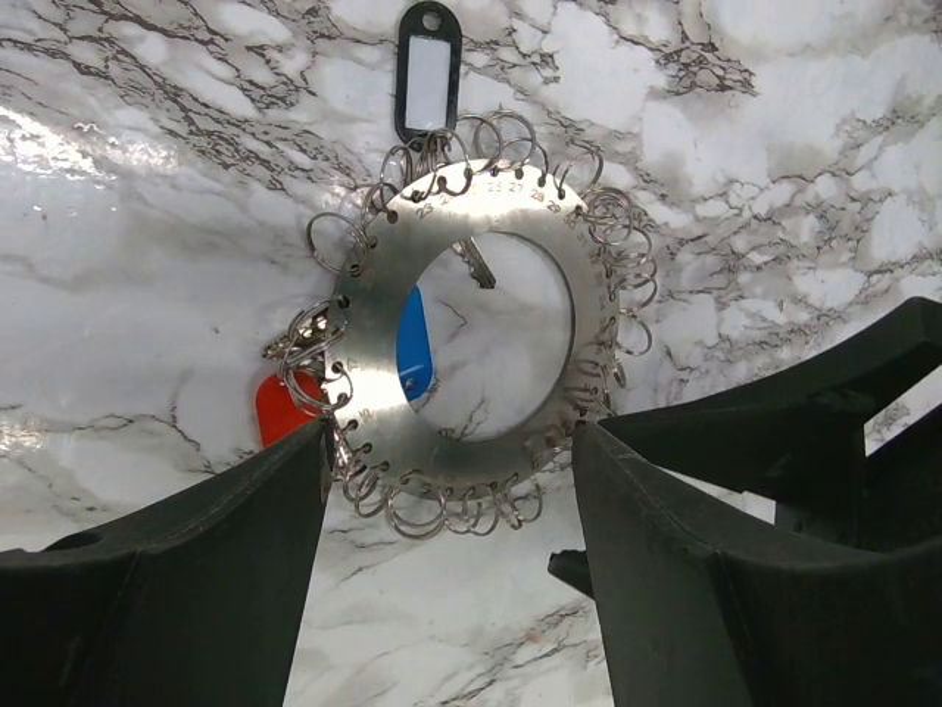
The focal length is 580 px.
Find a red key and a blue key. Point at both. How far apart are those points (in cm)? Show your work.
Red key: pixel (281, 411), depth ≈ 19.9 cm
Blue key: pixel (415, 346), depth ≈ 22.0 cm
Offset across the image ≈ 5.0 cm
Depth offset = 22.0 − 19.9 = 2.1 cm
Straight-line distance = √(offset across the image² + depth offset²) = √(5.0² + 2.1²) = 5.4 cm
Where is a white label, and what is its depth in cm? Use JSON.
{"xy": [429, 75], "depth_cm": 19.9}
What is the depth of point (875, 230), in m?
0.363
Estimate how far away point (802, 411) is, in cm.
18.9
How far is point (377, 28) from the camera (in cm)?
19.0
